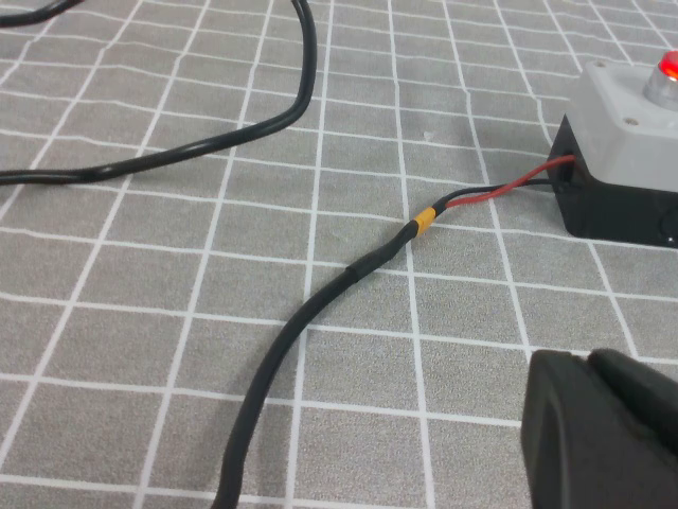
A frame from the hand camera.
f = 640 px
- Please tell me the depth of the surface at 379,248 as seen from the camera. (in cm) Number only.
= 31.0
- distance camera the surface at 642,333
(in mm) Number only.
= 293
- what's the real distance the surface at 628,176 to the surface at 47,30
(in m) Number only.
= 0.387
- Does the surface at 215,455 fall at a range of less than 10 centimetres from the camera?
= no
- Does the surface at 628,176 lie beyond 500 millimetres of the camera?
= no
